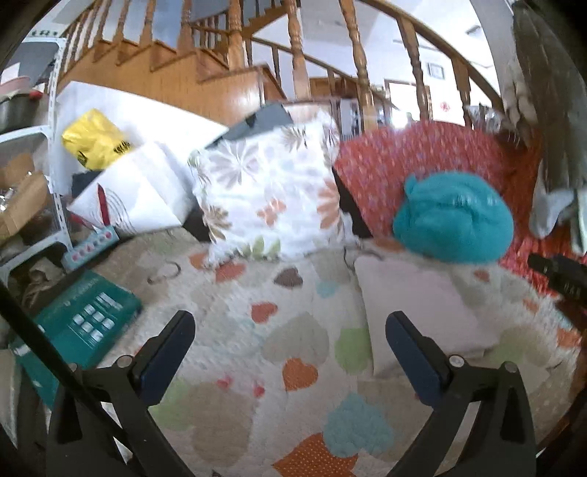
**Question:** which is nearer, the surface at 139,259 or the surface at 480,306
Reply in plain English.
**Answer:** The surface at 480,306 is closer to the camera.

**Question:** For the log: distance between the surface at 177,254 and the surface at 264,188? Reply in plain English.
**Answer:** Just about 14.0 in.

**Question:** Estimate the true distance between the surface at 295,296 and the surface at 480,306. Reply in plain English.
**Answer:** I'd say 16.3 in.

**Question:** How far are the surface at 401,191 and the surface at 348,224 from each other? Reply in plain English.
**Answer:** Close to 8.1 in.

